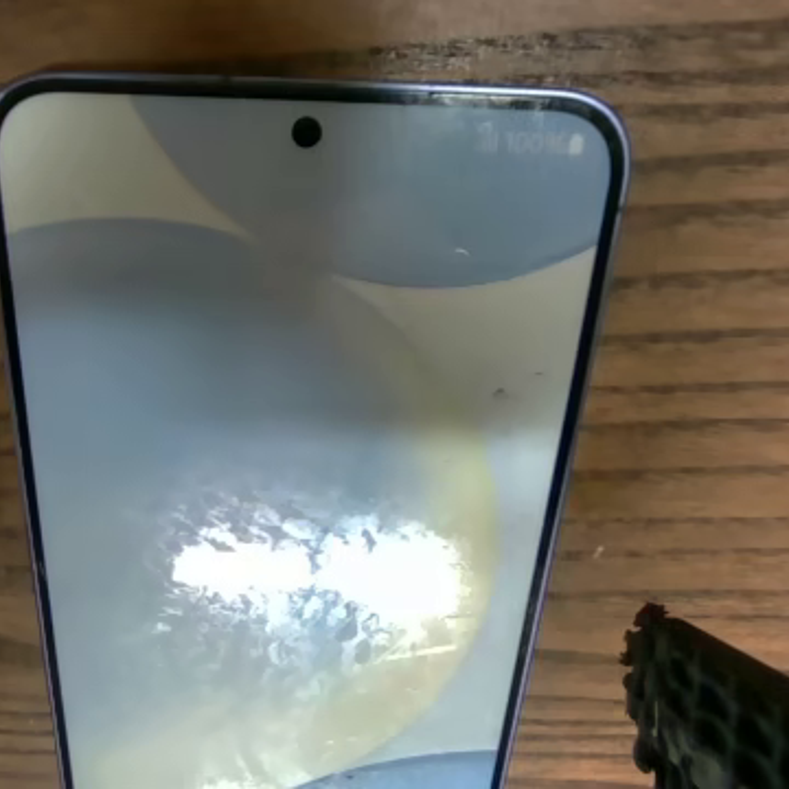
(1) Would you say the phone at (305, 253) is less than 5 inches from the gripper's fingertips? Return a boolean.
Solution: true
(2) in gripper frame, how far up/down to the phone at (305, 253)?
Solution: 1.9 inches up
